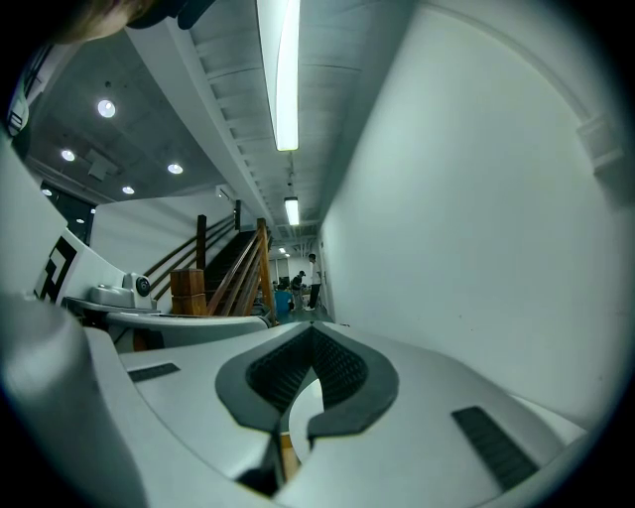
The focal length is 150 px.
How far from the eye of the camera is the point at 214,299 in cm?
106.3

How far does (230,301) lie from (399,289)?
144.2cm

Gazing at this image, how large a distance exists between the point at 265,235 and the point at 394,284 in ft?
8.866

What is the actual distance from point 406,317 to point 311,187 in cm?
236.6

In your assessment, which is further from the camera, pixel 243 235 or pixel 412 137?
pixel 243 235

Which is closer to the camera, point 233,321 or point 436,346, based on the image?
point 233,321

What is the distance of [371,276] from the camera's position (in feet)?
3.858

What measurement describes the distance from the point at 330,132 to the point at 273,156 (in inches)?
29.46

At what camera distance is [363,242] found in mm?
1267

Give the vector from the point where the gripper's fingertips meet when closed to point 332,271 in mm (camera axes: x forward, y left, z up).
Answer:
(2637, -307, -314)

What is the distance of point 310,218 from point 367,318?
9.350 ft

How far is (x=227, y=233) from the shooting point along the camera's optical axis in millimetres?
4241

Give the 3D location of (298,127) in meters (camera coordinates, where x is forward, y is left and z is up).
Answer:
(0.940, 0.138, 0.931)

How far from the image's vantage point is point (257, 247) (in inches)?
99.14

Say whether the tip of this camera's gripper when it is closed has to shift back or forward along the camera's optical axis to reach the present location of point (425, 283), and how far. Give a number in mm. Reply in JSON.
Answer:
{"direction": "forward", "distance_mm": 493}

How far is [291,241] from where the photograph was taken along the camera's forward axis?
450.8cm

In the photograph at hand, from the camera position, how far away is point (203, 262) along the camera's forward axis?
2828 mm

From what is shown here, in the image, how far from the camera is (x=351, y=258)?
163.6 centimetres

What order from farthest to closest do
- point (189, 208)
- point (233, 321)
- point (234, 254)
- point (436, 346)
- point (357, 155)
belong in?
point (234, 254) → point (189, 208) → point (357, 155) → point (436, 346) → point (233, 321)

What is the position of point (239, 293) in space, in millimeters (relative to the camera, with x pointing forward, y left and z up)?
(1697, 942, -512)

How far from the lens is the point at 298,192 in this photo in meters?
2.628

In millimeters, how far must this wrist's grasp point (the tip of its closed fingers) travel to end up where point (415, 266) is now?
744

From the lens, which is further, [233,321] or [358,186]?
[358,186]

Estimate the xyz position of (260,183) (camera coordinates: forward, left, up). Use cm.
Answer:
(215.5, 87.4, 106.7)

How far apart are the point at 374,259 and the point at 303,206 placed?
247.8cm

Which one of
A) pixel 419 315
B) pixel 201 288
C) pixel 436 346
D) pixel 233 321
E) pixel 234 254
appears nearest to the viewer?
pixel 233 321

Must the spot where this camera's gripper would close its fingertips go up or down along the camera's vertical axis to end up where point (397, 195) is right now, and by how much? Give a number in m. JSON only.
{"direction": "up", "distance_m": 0.353}
